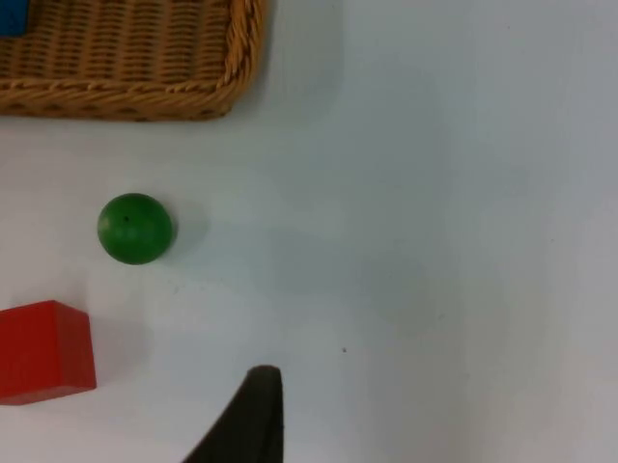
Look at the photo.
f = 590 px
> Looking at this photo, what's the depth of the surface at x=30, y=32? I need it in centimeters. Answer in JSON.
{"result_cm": 42.4}
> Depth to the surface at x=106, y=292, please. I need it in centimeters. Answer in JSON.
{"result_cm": 37.8}
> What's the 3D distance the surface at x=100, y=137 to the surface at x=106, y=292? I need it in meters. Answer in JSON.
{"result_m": 0.112}
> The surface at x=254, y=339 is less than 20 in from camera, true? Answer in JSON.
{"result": true}
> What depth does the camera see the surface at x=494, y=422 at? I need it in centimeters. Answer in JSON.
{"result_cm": 34.6}
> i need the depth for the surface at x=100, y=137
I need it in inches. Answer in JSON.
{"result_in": 16.2}
